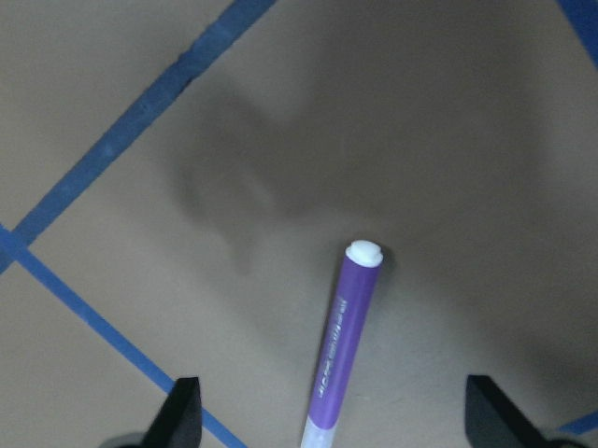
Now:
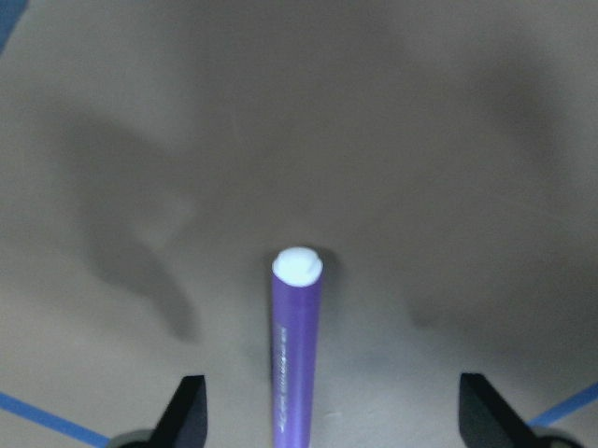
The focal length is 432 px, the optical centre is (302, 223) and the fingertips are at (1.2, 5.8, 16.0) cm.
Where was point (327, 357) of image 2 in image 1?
[368, 341]
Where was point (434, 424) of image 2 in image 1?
[446, 425]
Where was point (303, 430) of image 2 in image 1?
[337, 397]
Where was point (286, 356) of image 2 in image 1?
[341, 325]
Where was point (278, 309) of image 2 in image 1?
[343, 284]
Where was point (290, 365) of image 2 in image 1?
[341, 334]
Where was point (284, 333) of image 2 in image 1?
[344, 304]
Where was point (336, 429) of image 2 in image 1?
[363, 413]
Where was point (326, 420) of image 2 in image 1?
[355, 402]
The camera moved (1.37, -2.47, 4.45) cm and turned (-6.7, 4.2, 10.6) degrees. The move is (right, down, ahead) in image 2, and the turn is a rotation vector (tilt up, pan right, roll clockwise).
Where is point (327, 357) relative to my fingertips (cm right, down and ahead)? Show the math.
Match in image 1: (368, 341)
Lens distortion: small
Corrected for the turn = (368, 341) rotated by (6.7, -4.2, -10.6) degrees = (350, 277)
Disparity in y = 277 − 357 = -80 px
Pixels from centre = 277 − 223 = 54 px
Depth = (focal length × move down − pixels from centre × move ahead) ÷ disparity = (432 × (-2.47) − 54 × 4.45) ÷ (-80) = (-1067.04 − 240.3) ÷ (-80) = -1307.34 ÷ (-80) = 16.3 cm
Right of the camera = (x − centre x) × depth ÷ focal length = (327 − 302) × 16.3 ÷ 432 = 0.9 cm
Down from the camera = (y − centre y) × depth ÷ focal length = (357 − 223) × 16.3 ÷ 432 = 5.1 cm
Offset = (right, down, depth) − fingertips = (0.9, 5.1, 16.3) − (1.2, 5.8, 16.0) = (-0.3, -0.7, 0.3) cm
Would the fingertips close on that exact spot? yes
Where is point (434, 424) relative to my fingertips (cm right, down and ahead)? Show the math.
Match in image 1: (446, 425)
Lens distortion: small
Corrected for the turn = (446, 425) rotated by (6.7, -4.2, -10.6) degrees = (434, 338)
Disparity in y = 338 − 424 = -86 px
Pixels from centre = 338 − 223 = 115 px
Depth = (focal length × move down − pixels from centre × move ahead) ÷ disparity = (432 × (-2.47) − 115 × 4.45) ÷ (-86) = (-1067.04 − 511.75) ÷ (-86) = -1578.79 ÷ (-86) = 18.4 cm
Right of the camera = (x − centre x) × depth ÷ focal length = (434 − 302) × 18.4 ÷ 432 = 5.6 cm
Down from the camera = (y − centre y) × depth ÷ focal length = (424 − 223) × 18.4 ÷ 432 = 8.6 cm
Offset = (right, down, depth) − fingertips = (5.6, 8.6, 18.4) − (1.2, 5.8, 16.0) = (4.4, 2.8, 2.4) cm
Would the fingertips close on that exact spot? no
